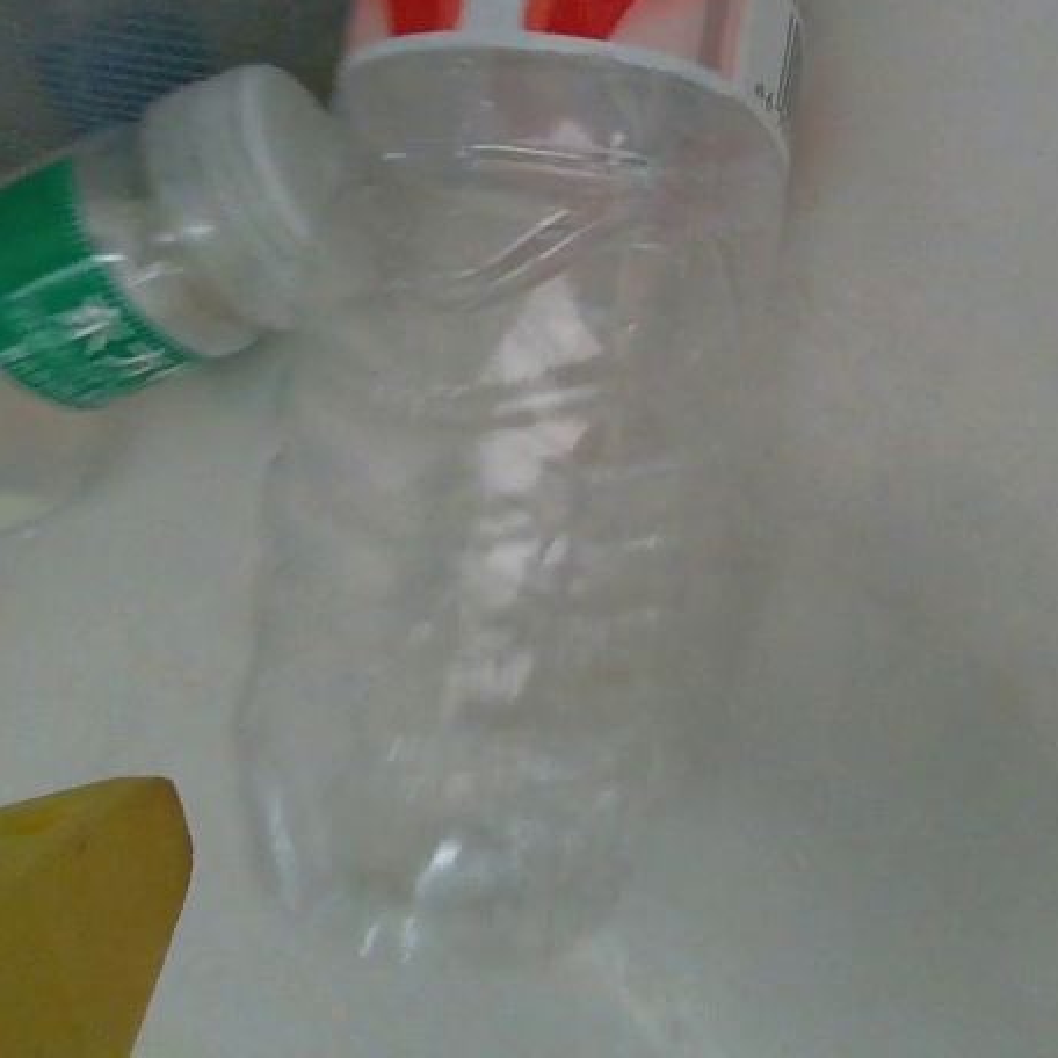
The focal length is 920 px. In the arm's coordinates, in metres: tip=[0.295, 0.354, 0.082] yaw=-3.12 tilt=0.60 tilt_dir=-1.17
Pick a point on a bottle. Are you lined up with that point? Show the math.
Bottle: at (126, 263)
Spot straight below the gripper: (725, 730)
Error right in the image ~ -0.085 m
Error up in the image ~ 0.074 m
Image right, in the arm's axes = (cos(yaw), sin(yaw)) = (cos(-3.12), sin(-3.12)) = (-1.000, -0.022)
Image up, in the arm's axes = (-sin(yaw), cos(yaw)) = (0.022, -1.000)
Move = error right * image right + error up * image up = -0.085 * (-1.000, -0.022) + 0.074 * (0.022, -1.000) = (0.087, -0.072) m
Target = tip + move = (0.295, 0.354) + (0.087, -0.072) = (0.382, 0.282) m
Length of the move = sqrt(0.087**2 + (-0.072)**2) = 0.113 m
Lined up (within 0.02 m)? 0.113 >= 0.02, so no
